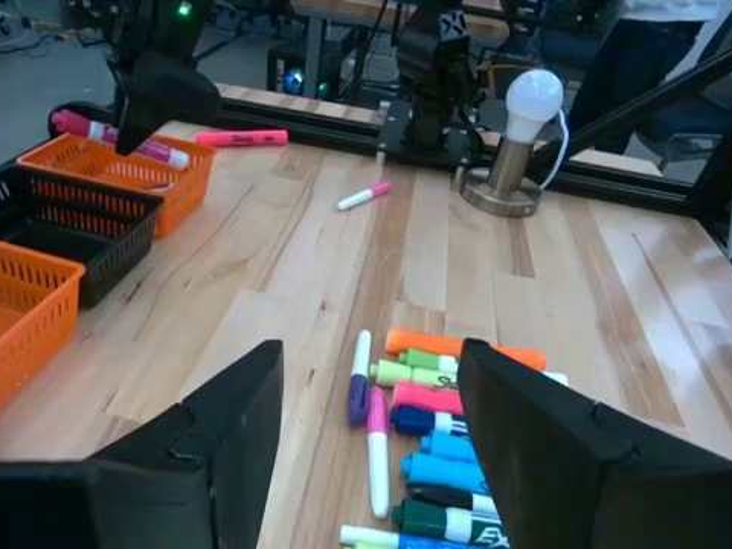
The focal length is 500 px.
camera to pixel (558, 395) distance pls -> 8.1 cm
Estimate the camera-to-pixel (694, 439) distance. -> 36.4 cm
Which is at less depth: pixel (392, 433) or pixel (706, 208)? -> pixel (392, 433)
